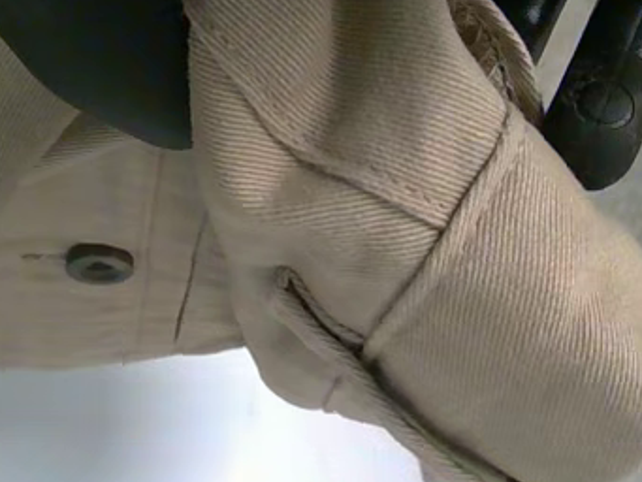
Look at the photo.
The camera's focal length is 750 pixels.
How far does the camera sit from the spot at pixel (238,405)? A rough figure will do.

~452 millimetres

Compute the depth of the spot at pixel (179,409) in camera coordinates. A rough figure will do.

~408 millimetres

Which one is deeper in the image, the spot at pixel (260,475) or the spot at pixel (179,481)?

the spot at pixel (260,475)

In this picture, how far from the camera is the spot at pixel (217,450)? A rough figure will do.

~429 millimetres

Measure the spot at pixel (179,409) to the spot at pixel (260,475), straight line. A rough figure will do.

~83 millimetres

